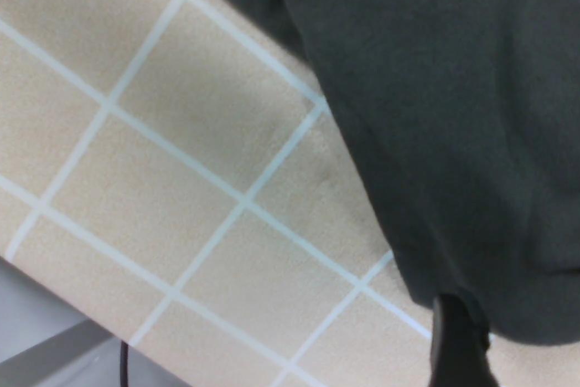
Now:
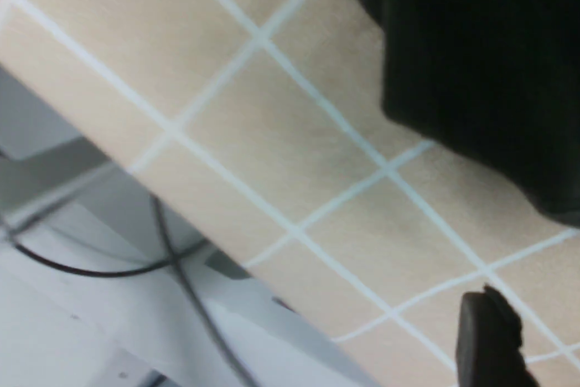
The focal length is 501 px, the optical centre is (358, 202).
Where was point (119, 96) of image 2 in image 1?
[123, 267]
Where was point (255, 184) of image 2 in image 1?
[247, 322]
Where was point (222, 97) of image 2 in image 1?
[213, 249]
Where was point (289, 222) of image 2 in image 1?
[281, 353]
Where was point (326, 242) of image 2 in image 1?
[318, 364]
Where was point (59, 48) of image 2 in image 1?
[71, 237]
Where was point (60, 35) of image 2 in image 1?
[72, 226]
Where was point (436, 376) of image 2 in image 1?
out of view
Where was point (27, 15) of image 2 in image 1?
[44, 214]
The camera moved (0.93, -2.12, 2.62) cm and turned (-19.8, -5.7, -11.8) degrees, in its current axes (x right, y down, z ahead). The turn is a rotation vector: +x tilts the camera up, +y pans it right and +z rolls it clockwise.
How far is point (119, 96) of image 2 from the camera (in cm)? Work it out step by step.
Same point in image 1: (123, 267)
Lens distortion: small
Corrected for the turn = (123, 267) rotated by (19.8, 5.7, 11.8) degrees = (185, 49)
Parallax in x = 185 - 119 = 66 px
Pixels from centre = 185 - 358 = -173 px
Depth = (focal length * move right - pixels from centre * move ahead) / parallax = (501 * 0.93 - (-173) * 2.62) / 66 = (465.93 - (-453.26)) / 66 = 919.19 / 66 = 13.9 cm
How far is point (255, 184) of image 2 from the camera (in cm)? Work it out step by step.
Same point in image 1: (247, 322)
Lens distortion: small
Corrected for the turn = (247, 322) rotated by (19.8, 5.7, 11.8) degrees = (296, 128)
Parallax in y = 128 - 184 = -56 px
Pixels from centre = 128 - 202 = -74 px
Depth = (focal length * move down - pixels from centre * move ahead) / parallax = (501 * (-2.12) - (-74) * 2.62) / (-56) = (-1062.12 - (-193.88)) / (-56) = -868.24 / (-56) = 15.5 cm
